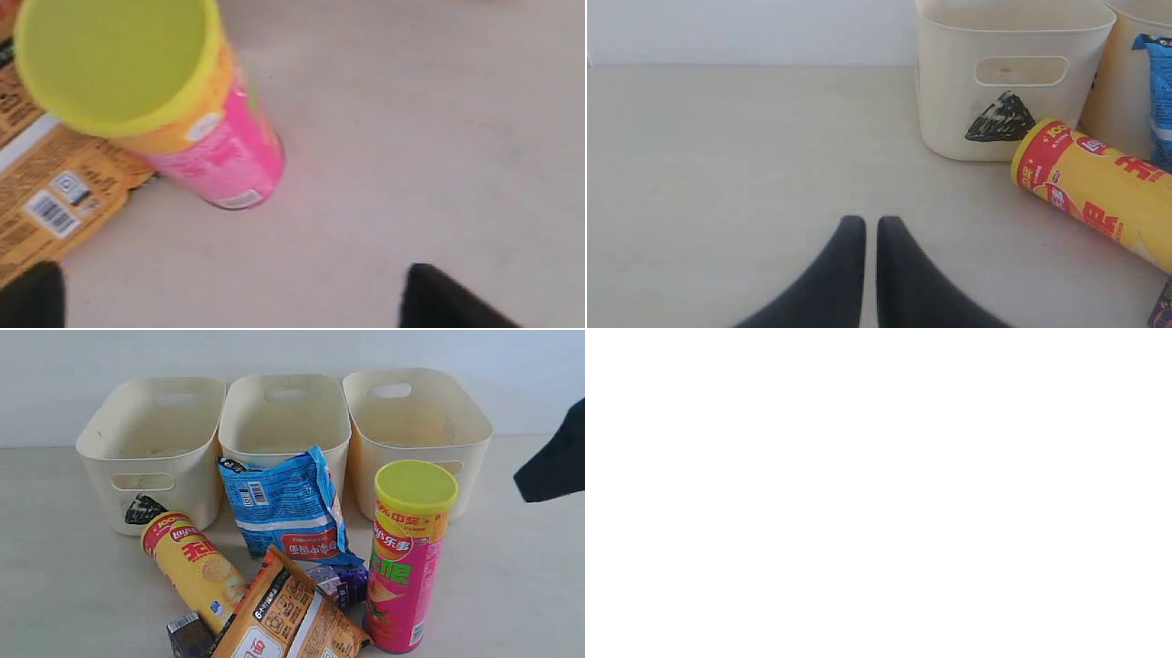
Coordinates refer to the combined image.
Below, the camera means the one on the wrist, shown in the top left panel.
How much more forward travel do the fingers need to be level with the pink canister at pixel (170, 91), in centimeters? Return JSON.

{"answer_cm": 8.5}

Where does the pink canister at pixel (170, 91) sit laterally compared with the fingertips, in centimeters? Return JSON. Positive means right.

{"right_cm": -2.1}

